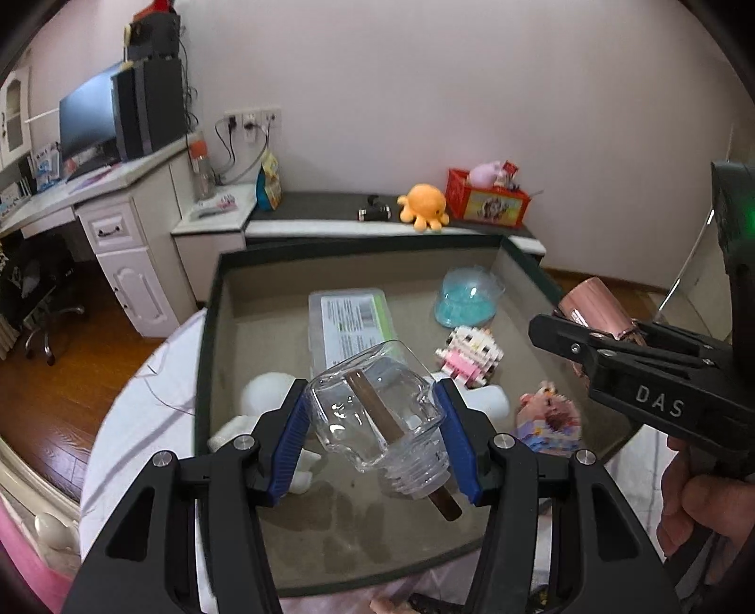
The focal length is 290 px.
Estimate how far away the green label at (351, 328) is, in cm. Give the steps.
Physical size ≈ 4.5 cm
Edge pixels: (323, 332), (388, 325)
Size in pixels = √((388 − 323)² + (332 − 325)²) = 65 px
Depth = focal length × physical size / size in pixels = 290 × 4.5 / 65 = 20.1 cm
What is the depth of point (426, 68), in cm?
83.4
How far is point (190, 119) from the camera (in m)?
0.858
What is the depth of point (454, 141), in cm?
106.4
